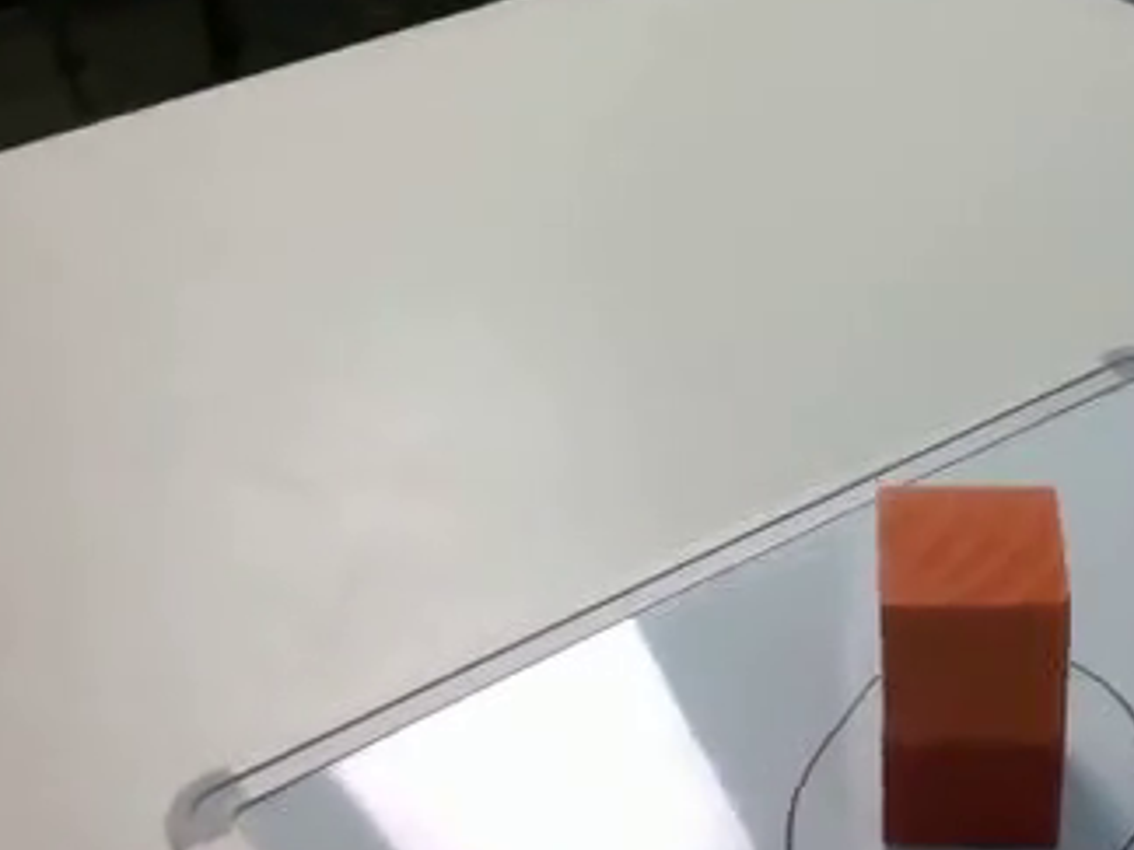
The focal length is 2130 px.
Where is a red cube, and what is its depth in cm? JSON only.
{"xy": [974, 788], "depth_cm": 58.3}
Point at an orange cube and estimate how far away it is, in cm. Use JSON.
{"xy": [974, 599], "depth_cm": 53.5}
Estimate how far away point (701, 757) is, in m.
0.63
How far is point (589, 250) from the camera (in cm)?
86.9
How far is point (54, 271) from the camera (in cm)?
84.6
